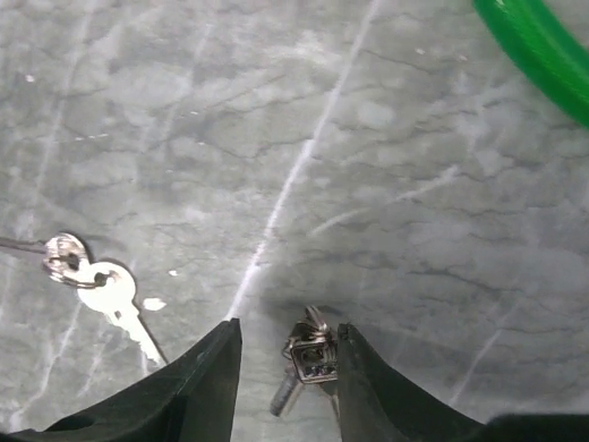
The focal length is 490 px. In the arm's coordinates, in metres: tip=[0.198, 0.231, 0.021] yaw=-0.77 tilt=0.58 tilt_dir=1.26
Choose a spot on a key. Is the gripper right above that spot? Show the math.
Key: at (108, 299)
Going straight down, the gripper lands at: (298, 314)
Error right in the picture ≈ -0.071 m
Error up in the picture ≈ -0.002 m
Picture right, in the arm's axes = (cos(yaw), sin(yaw)) = (cos(-0.77), sin(-0.77)) = (0.718, -0.696)
Picture up, in the arm's axes = (-sin(yaw), cos(yaw)) = (0.696, 0.718)
Move = error right · picture right + error up · picture up = -0.071 · (0.718, -0.696) + (-0.002) · (0.696, 0.718) = (-0.052, 0.048) m
Goal = tip + move = (0.198, 0.231) + (-0.052, 0.048) = (0.146, 0.279) m
Distance to move = √((-0.052)² + 0.048²) = 0.071 m
Lined up (within 0.02 m)? 0.071 ≥ 0.02, so no
